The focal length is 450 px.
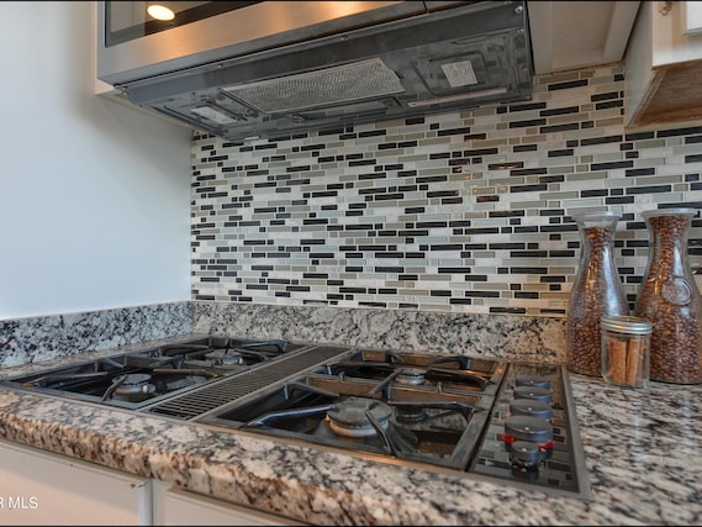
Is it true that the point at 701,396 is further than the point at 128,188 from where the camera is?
No

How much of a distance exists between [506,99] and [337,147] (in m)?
0.44

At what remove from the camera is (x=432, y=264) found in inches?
43.1

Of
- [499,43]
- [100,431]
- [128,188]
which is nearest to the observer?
[100,431]

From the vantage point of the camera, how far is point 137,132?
1.24 m

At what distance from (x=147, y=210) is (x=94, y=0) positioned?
1.76ft

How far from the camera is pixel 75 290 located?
3.54 feet

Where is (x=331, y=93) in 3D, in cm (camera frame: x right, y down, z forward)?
(-4, -37, 98)

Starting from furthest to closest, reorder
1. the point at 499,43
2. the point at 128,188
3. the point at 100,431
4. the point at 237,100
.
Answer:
the point at 128,188, the point at 237,100, the point at 499,43, the point at 100,431

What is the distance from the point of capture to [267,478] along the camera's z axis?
19.0 inches

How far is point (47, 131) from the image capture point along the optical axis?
3.32ft

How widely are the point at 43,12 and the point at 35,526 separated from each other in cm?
105

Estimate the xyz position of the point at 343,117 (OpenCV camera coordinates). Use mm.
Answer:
(-19, -365, 1115)

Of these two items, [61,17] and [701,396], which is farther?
[61,17]

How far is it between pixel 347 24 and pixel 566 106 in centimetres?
53

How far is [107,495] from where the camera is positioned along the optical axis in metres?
0.60

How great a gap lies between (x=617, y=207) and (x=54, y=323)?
1.27m

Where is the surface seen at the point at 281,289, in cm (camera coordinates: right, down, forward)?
(-20, 7, 128)

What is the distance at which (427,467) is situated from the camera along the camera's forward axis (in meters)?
0.50

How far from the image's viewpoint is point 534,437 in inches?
21.5

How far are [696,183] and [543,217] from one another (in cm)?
28

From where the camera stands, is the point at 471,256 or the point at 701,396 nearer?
the point at 701,396

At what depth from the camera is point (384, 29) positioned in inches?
30.0
